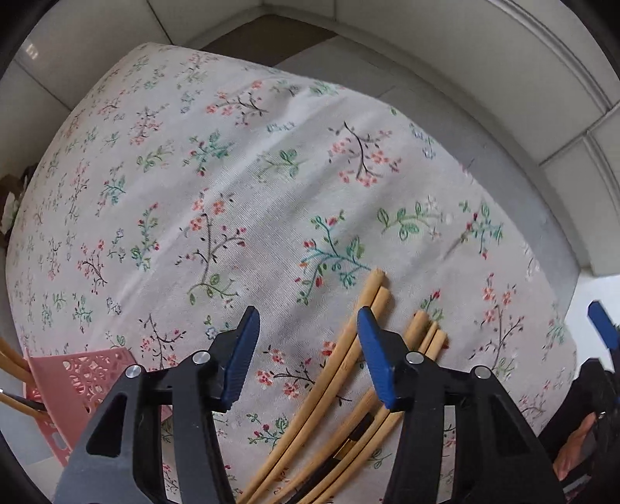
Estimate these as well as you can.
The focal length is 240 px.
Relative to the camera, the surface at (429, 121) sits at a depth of 49.1 centimetres.
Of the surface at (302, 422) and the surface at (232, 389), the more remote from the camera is the surface at (302, 422).
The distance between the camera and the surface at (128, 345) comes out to 13.6 centimetres.
